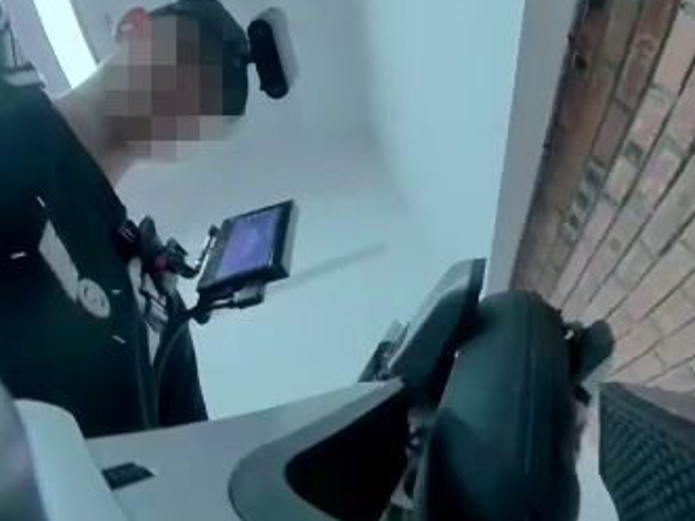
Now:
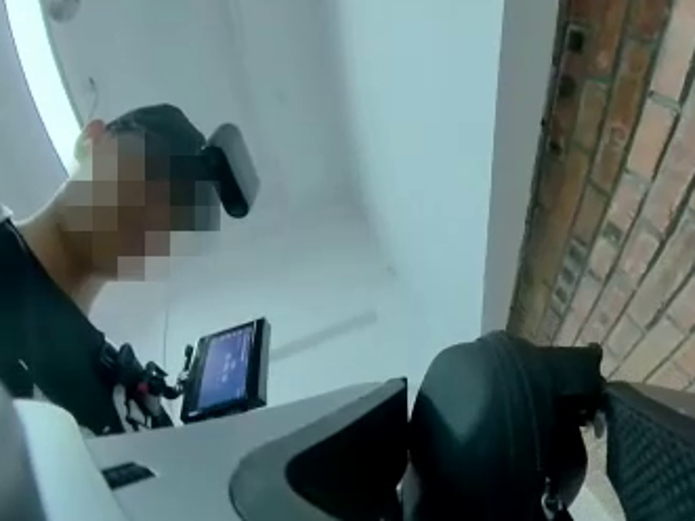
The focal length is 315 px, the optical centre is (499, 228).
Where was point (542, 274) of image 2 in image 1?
[557, 200]
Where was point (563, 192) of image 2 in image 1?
[585, 110]
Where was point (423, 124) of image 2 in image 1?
[444, 39]
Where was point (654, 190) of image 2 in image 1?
[679, 104]
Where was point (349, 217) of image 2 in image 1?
[363, 150]
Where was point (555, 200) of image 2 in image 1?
[576, 120]
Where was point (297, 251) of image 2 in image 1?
[310, 182]
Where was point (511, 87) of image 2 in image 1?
out of view
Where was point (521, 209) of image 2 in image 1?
[541, 125]
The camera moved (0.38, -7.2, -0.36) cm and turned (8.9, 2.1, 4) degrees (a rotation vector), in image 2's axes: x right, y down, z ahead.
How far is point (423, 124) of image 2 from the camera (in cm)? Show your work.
Same point in image 1: (444, 39)
Lens distortion: too large to triangulate
Depth by eye: about 70.6 cm
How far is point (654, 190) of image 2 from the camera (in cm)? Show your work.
Same point in image 1: (679, 104)
Lens distortion: too large to triangulate
Depth by eye: about 43.3 cm
